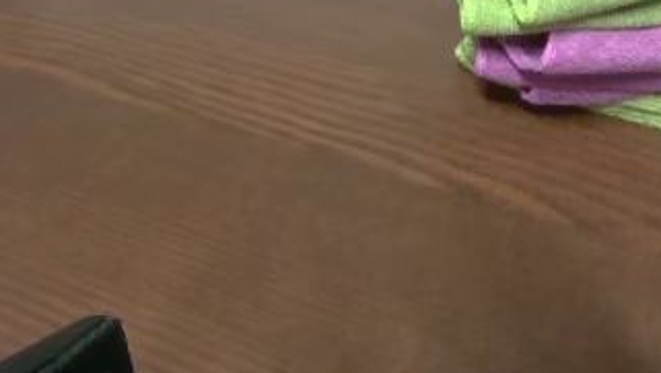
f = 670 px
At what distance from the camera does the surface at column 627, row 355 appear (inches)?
10.2
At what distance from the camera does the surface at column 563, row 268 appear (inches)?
11.4
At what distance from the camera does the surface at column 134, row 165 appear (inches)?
14.0
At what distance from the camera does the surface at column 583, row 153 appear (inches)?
13.5
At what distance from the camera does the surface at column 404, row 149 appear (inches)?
13.9
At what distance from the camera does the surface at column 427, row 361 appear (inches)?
10.4
